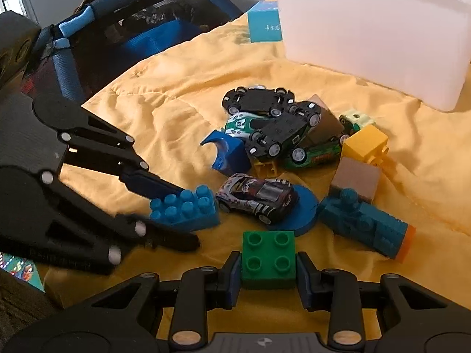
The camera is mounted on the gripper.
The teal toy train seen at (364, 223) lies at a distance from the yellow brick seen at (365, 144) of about 61mm.
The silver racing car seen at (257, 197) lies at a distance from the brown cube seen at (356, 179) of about 64mm.
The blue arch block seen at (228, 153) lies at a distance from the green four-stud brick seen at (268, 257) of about 90mm.
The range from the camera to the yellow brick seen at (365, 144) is 180mm.
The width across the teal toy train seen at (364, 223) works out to 24mm.
